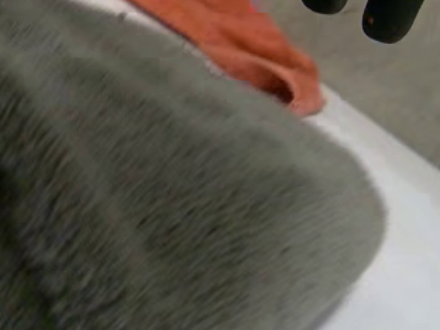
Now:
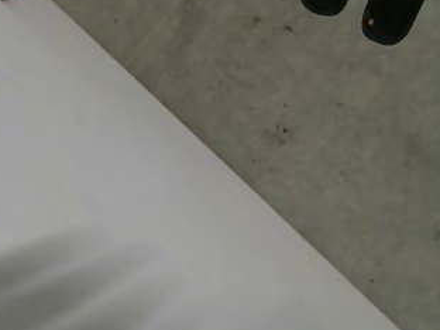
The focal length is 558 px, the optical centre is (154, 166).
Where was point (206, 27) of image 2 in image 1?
out of view
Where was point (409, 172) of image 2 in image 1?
out of view
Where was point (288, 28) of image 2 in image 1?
out of view
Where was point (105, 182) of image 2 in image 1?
out of view
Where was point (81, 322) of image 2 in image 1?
out of view
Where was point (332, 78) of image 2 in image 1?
out of view
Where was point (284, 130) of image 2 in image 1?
out of view
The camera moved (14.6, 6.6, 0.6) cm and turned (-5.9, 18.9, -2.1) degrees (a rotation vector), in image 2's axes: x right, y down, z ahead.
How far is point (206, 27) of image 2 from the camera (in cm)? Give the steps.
Same point in image 1: out of view, so can't triangulate
Estimated depth: about 68.1 cm
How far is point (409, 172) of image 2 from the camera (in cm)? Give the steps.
Same point in image 1: out of view, so can't triangulate
Estimated depth: about 60.2 cm
